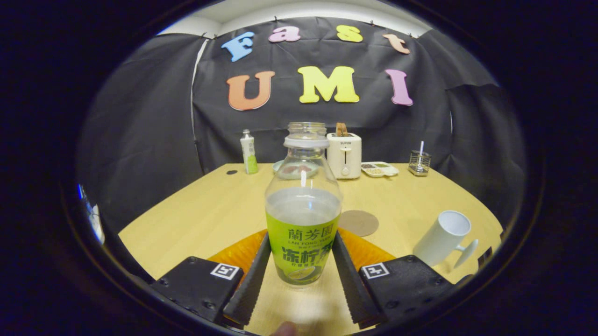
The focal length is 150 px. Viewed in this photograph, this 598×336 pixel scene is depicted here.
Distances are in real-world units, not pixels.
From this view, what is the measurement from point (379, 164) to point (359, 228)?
1.546ft

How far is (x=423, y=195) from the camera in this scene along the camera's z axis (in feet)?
1.160

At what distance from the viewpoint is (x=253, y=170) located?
62.9 centimetres

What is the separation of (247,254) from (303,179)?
8.0 cm

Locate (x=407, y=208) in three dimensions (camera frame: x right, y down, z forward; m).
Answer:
(0.264, 0.109, 0.304)

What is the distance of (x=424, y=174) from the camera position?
19.50 inches

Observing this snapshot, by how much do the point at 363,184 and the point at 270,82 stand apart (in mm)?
775

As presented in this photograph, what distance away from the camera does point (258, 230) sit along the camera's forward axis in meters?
0.267

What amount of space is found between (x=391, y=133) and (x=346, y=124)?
28.1 cm

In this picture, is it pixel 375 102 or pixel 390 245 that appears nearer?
pixel 390 245

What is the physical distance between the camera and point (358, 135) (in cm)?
76.7

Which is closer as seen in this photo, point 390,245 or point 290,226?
point 290,226

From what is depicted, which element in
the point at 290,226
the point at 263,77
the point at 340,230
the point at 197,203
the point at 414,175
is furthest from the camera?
the point at 263,77

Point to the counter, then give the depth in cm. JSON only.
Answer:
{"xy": [205, 210], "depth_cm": 33.0}

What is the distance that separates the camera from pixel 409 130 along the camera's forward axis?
2.343ft

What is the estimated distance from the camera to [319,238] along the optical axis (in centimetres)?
10.0

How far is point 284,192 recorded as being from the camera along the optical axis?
102mm

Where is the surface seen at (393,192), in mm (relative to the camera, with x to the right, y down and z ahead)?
(278, 75, 402)
